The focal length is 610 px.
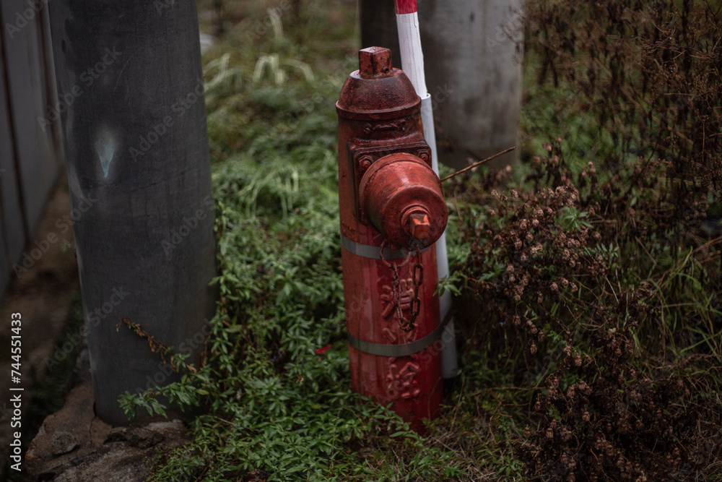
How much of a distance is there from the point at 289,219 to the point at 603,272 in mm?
1733

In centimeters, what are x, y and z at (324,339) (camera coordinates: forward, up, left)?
(293, -47, 18)

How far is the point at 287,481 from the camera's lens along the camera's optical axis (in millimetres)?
2283

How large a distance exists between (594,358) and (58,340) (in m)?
2.91

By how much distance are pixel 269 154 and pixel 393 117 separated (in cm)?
245

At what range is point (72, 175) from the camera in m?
2.35

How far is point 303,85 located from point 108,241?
11.1 ft

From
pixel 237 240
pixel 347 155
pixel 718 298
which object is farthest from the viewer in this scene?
pixel 237 240

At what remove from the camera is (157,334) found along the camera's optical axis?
8.32ft

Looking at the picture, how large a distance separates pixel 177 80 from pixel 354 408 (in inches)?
59.7

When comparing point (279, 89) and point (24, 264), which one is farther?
point (279, 89)

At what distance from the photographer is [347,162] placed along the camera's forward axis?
7.50 ft

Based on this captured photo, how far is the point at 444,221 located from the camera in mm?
2113

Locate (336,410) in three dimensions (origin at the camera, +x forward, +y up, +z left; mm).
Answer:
(2652, -740, 106)

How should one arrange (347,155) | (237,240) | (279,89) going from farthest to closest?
(279,89)
(237,240)
(347,155)

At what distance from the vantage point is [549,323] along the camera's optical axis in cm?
245

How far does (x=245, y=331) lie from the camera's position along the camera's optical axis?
278cm

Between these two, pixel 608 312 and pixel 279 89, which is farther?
pixel 279 89

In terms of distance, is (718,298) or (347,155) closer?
(347,155)

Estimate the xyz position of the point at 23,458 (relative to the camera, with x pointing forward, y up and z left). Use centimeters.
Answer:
(279, -100, 155)

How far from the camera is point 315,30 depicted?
7.07 meters

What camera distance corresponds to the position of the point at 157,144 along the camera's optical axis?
2.30m

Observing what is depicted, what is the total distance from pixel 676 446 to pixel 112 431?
226 cm
